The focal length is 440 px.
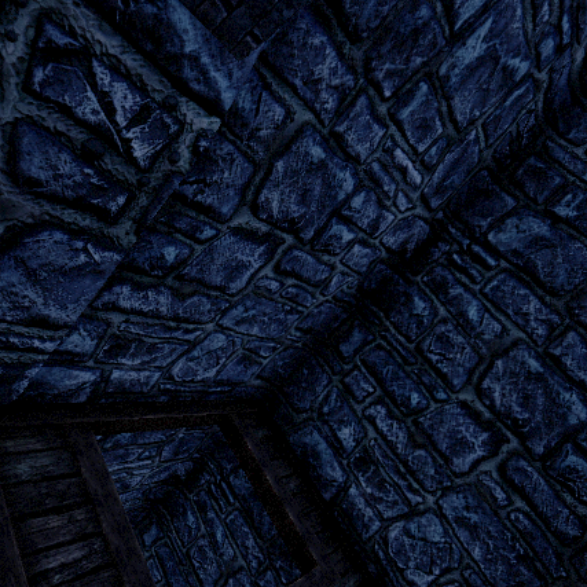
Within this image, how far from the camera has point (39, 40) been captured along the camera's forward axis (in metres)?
1.44

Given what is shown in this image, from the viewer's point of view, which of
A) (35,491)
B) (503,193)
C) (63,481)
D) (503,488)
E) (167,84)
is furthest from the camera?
(503,193)

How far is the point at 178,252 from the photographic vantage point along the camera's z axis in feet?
8.61

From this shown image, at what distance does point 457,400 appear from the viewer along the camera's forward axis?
3.92 m

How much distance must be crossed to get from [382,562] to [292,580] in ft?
3.49

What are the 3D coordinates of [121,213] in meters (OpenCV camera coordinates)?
(-0.79, -0.36, 2.04)

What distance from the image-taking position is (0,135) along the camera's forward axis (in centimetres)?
155

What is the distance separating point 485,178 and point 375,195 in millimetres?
1381

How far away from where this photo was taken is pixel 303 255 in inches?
134

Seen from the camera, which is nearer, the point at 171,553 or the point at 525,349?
the point at 525,349

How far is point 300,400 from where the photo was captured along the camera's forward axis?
4.76 m

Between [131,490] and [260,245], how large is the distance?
3508mm

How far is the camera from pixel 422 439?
13.1ft

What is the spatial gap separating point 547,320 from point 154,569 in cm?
538

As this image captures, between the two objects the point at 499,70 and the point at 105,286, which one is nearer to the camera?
the point at 105,286

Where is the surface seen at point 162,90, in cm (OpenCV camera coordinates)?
(-51, -78, 177)

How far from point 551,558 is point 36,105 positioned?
4352 millimetres

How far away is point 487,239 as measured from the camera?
4094mm

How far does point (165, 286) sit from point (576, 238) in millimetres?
3323

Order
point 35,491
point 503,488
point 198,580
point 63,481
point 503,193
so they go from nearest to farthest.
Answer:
point 35,491 < point 63,481 < point 503,488 < point 503,193 < point 198,580

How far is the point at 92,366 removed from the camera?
9.58 ft

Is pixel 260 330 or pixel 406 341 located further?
pixel 406 341

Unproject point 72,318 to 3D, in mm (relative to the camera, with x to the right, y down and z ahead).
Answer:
(-1182, 140, 2335)
